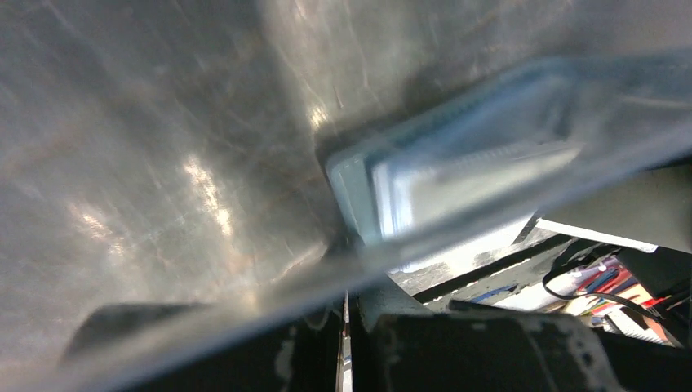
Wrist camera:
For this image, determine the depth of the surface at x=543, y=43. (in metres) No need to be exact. ~0.10 m
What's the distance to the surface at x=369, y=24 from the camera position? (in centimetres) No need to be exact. ~8 cm
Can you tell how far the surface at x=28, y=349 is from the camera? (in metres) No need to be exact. ~0.12 m
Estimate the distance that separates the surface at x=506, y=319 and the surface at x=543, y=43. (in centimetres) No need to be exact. ~10 cm
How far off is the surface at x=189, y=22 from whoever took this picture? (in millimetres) ~64 mm
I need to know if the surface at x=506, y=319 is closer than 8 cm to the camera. yes
